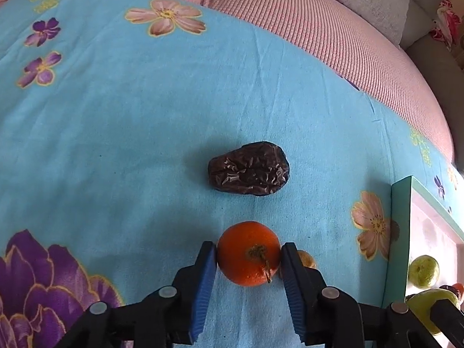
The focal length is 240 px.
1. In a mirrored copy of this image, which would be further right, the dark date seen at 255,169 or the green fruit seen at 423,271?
the dark date
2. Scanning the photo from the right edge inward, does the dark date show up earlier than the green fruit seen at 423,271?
no
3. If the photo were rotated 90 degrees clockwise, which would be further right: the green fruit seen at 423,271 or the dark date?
the dark date
